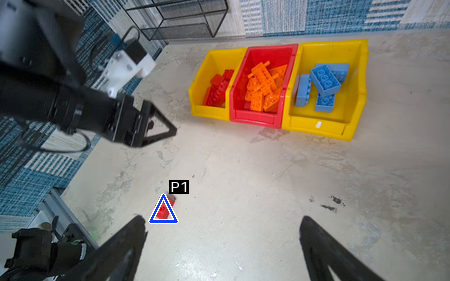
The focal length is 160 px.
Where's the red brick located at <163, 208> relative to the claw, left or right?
left
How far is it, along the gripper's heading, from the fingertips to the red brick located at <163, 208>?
about 19.4 cm
